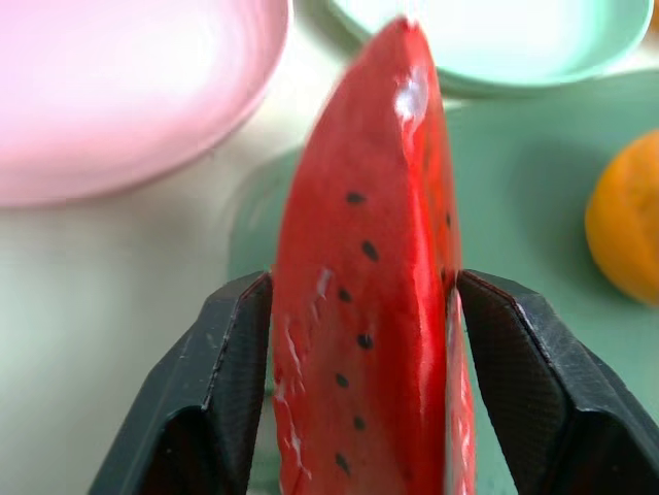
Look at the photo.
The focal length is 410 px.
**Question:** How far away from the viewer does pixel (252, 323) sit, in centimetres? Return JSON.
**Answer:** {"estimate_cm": 8.5}

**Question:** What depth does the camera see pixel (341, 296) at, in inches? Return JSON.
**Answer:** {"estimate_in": 3.3}

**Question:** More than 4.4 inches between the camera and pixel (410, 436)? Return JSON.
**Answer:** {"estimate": false}

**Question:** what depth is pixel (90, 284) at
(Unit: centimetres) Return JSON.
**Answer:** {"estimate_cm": 15.9}

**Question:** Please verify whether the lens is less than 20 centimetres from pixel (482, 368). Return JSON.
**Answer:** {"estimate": true}

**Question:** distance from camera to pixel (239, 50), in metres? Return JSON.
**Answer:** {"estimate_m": 0.217}

